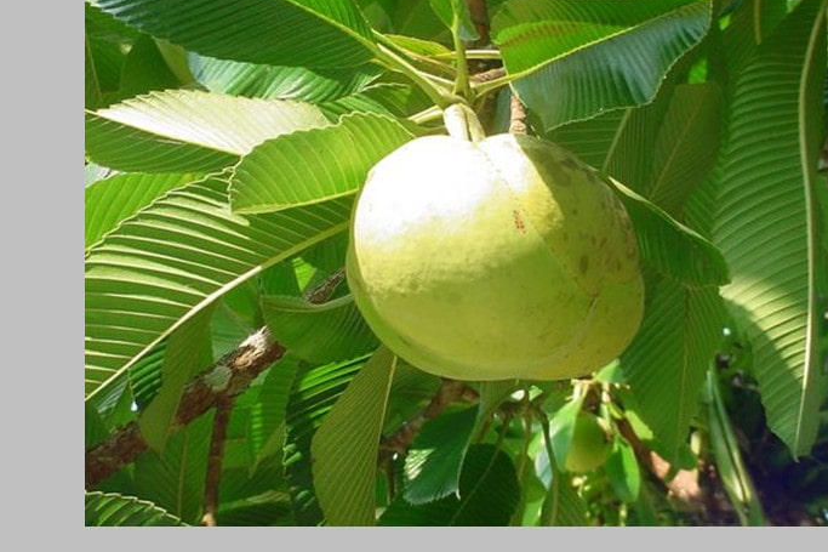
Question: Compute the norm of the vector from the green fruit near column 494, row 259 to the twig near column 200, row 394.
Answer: 22.5 centimetres.

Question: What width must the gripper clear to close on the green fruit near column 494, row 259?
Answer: 10.9 centimetres.

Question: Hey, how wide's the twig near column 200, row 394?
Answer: 1.4 centimetres.

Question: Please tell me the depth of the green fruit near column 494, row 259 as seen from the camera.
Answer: 62.1 centimetres.

